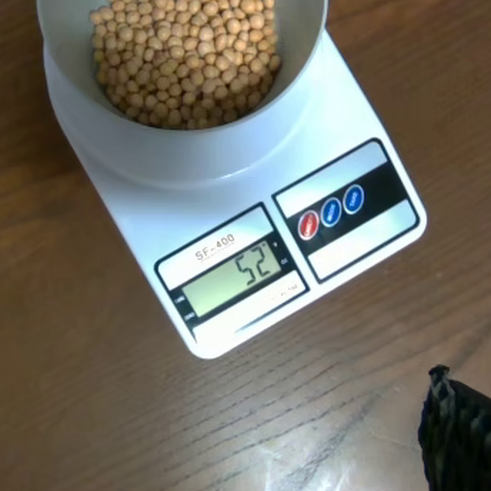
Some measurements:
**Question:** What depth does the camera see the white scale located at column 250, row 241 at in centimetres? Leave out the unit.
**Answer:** 24.9

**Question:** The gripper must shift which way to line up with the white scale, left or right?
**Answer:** right

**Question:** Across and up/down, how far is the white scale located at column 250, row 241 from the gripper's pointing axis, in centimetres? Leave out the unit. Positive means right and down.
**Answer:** (2.4, 3.7)

